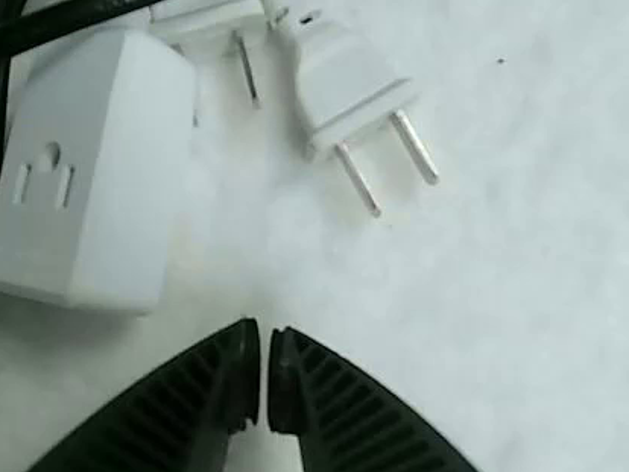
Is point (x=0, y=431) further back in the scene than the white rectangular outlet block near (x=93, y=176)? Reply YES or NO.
YES.
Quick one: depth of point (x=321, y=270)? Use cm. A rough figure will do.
14
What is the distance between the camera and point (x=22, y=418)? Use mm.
134
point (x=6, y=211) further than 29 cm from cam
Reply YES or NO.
NO.
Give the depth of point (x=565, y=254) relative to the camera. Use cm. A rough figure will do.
14
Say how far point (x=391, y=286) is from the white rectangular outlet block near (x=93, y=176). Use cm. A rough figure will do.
6
